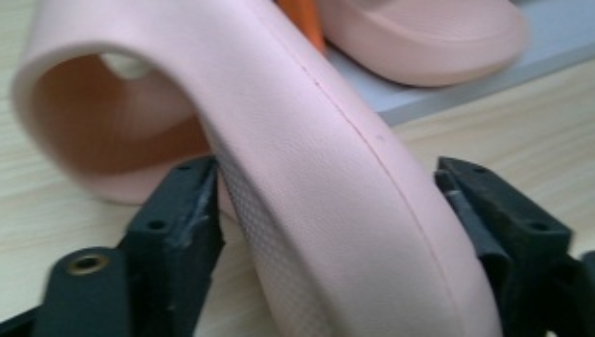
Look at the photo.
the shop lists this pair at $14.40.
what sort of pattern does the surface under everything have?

it has a light wood grain pattern.

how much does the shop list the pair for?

$14.40

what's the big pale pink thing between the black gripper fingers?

it's a slipper, the slide-on kind.

Depth reading at the surface at <434, 47>? Measure in inches. Return JSON.

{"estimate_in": 7.7}

Which lies at a shorter distance from the camera: the slipper at <318, 176> or the surface at <436, 77>? Return JSON.

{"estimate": "slipper at <318, 176>"}

dist the surface at <106, 0> to the slipper at <318, 176>? Measure in inches. Return JSON.

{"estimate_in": 2.6}

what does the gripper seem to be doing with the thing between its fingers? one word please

grasping

